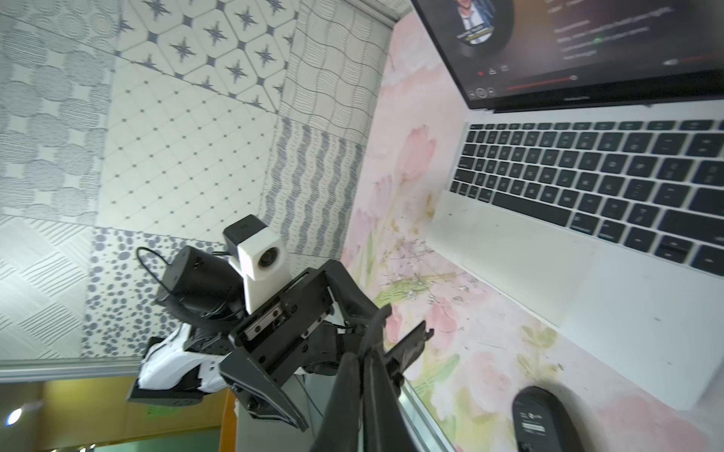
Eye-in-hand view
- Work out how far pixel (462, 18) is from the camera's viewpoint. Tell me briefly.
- About 289 millimetres from the camera.
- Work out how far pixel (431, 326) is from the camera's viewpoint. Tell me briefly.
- About 414 millimetres from the camera.
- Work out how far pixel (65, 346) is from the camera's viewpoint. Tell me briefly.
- About 608 millimetres from the camera.
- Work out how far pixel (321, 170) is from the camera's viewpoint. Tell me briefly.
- About 758 millimetres from the camera.
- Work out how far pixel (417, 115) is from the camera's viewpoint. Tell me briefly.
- About 540 millimetres from the camera.
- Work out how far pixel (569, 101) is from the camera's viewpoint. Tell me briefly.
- About 274 millimetres from the camera.
